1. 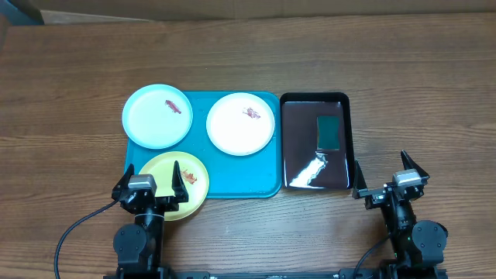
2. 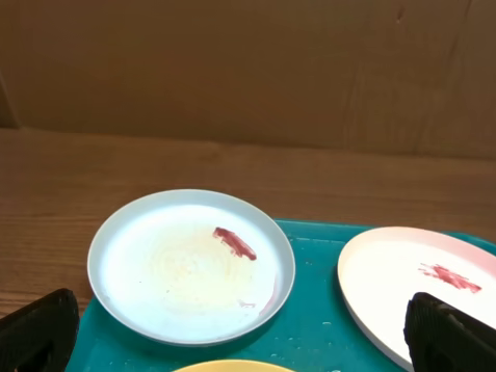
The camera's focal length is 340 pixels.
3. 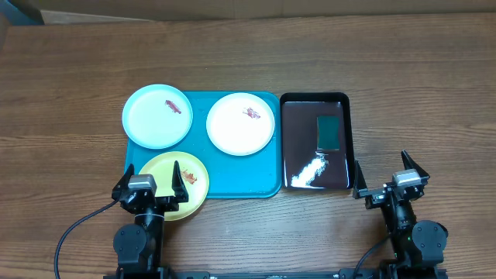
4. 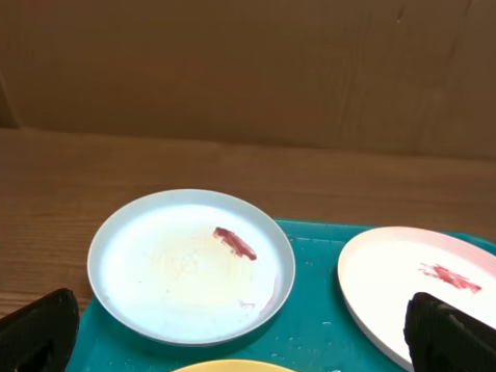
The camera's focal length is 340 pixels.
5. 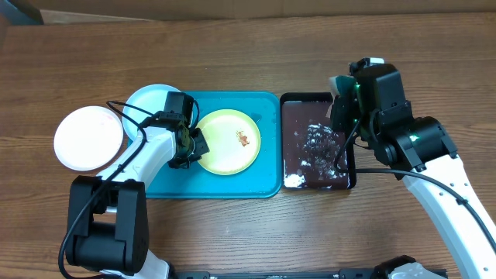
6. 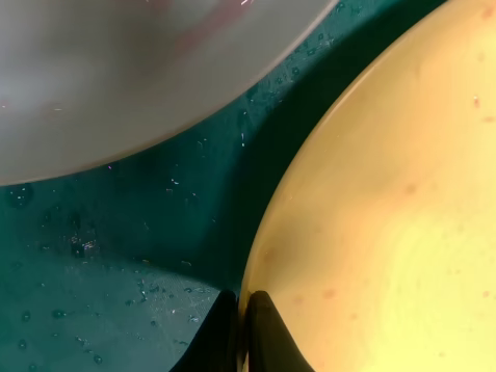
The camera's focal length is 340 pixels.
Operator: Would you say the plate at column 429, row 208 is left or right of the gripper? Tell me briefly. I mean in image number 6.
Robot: From what I can see, right.
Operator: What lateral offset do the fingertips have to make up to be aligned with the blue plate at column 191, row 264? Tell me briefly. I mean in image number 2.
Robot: Around 4.8cm left.
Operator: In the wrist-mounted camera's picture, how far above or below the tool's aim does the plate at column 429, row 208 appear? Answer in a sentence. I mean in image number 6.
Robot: I'd say 2.4cm up.
